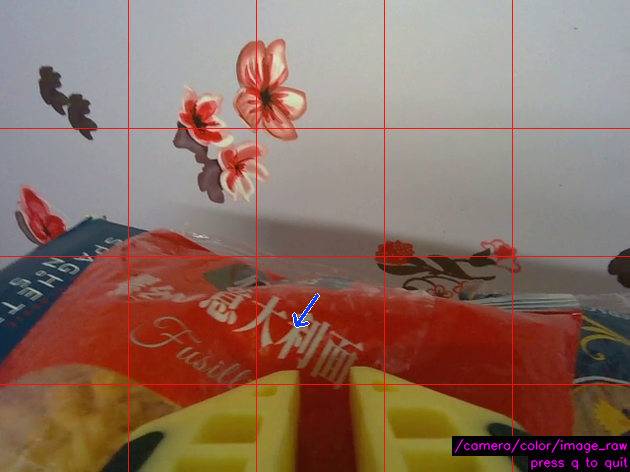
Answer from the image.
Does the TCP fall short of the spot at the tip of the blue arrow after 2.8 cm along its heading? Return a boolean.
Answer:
false
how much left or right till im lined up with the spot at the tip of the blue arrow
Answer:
left 0.7 cm
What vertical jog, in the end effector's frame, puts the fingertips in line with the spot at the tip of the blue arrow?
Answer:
up 0.8 cm
